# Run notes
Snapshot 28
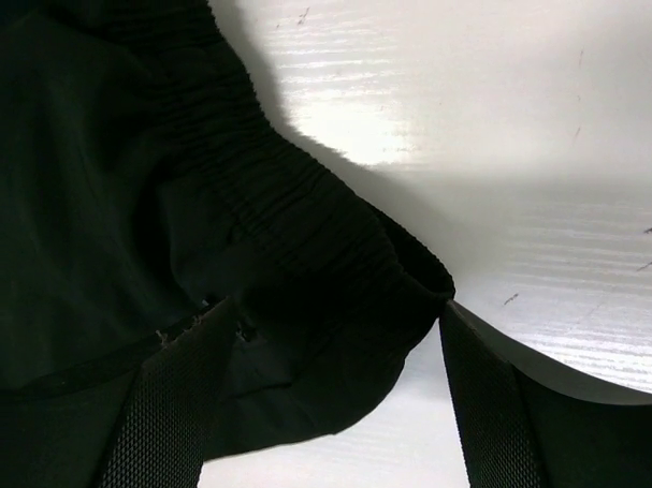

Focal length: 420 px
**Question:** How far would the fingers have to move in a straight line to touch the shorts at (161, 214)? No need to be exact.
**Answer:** 83 millimeters

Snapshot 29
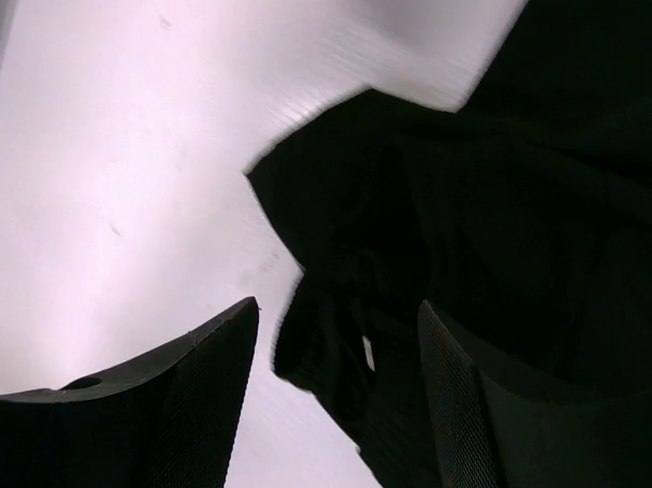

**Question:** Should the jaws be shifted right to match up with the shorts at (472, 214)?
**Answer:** Yes

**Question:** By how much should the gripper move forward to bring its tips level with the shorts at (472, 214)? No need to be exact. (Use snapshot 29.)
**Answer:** 90 millimeters

